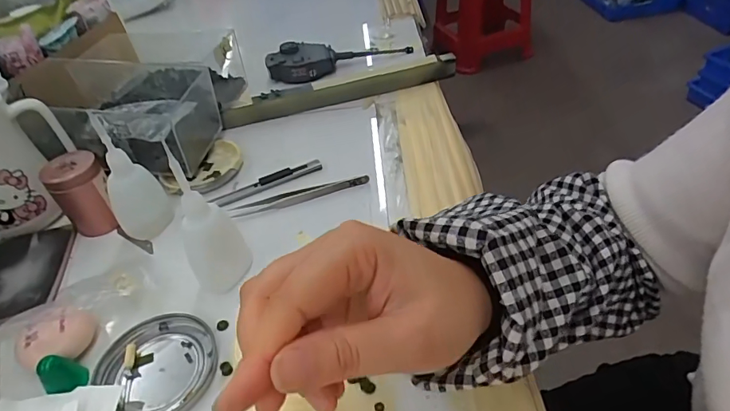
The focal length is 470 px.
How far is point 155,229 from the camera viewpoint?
40.9cm

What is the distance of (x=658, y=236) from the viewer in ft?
0.989

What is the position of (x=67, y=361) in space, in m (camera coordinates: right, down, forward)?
(-0.195, 0.102, 0.305)

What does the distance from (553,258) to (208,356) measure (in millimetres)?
231

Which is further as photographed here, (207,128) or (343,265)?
(207,128)

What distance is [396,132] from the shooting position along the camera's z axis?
48.7 centimetres

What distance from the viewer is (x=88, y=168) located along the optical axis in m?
0.394

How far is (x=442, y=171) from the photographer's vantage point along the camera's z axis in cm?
41.8

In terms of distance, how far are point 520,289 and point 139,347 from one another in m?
0.261

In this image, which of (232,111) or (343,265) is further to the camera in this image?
(232,111)

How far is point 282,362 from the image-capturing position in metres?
0.162

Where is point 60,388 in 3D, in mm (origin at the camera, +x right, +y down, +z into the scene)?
(-197, 118, 300)

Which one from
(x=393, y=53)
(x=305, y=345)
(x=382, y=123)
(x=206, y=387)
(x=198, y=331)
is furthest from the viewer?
(x=393, y=53)

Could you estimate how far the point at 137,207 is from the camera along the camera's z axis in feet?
1.300

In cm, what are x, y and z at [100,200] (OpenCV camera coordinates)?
(-23.2, -0.4, 40.9)

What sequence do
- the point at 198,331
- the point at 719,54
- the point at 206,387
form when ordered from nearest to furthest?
1. the point at 206,387
2. the point at 198,331
3. the point at 719,54

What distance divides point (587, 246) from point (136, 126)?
0.412 meters

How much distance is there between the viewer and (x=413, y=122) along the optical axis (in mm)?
487

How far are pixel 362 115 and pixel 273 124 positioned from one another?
0.102 meters

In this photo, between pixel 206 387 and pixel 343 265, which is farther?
pixel 206 387

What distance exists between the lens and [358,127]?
543 millimetres

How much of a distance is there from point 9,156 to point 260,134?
0.229 meters

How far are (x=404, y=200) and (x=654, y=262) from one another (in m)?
0.191
